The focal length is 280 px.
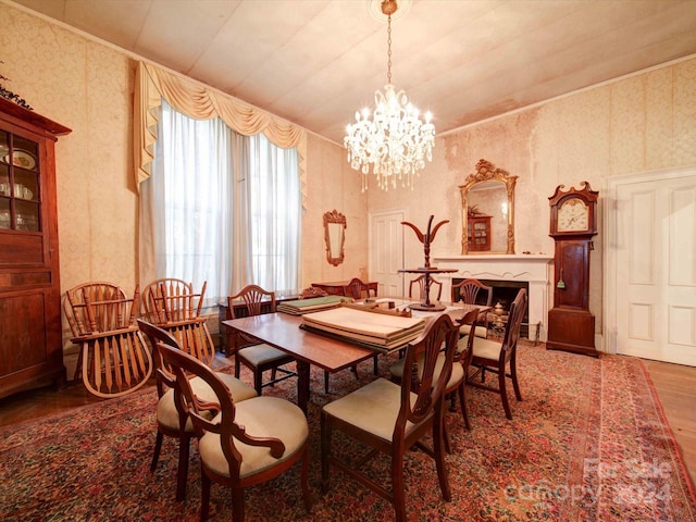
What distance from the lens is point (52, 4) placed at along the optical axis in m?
2.33

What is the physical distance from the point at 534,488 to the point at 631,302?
3.10 meters

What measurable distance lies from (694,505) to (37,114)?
4.63 meters

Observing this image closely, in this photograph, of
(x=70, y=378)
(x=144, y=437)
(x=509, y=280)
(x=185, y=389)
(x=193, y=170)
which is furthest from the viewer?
(x=509, y=280)

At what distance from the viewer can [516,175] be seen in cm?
402

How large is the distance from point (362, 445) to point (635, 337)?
3585 millimetres

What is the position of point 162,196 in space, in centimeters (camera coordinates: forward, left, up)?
(301, 198, 69)

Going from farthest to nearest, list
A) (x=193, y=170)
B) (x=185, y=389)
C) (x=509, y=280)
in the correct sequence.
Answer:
(x=509, y=280)
(x=193, y=170)
(x=185, y=389)

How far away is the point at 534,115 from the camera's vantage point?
12.6 ft

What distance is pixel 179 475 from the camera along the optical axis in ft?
4.28

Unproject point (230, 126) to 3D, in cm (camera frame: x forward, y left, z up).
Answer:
(355, 149, 169)

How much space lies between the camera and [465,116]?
13.6 ft

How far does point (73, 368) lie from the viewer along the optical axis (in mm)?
2615

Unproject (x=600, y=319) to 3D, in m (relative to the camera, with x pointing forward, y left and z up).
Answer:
(3.45, -3.09, -0.71)

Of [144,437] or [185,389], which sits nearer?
[185,389]

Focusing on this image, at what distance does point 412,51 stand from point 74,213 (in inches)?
142

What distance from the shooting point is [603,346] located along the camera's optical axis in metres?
3.44

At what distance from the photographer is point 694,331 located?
2961 millimetres

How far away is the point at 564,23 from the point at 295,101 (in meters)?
2.93

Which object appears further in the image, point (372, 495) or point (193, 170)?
point (193, 170)

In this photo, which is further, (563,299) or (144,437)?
(563,299)

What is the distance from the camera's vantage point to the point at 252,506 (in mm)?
1306

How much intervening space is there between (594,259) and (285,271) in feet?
13.3
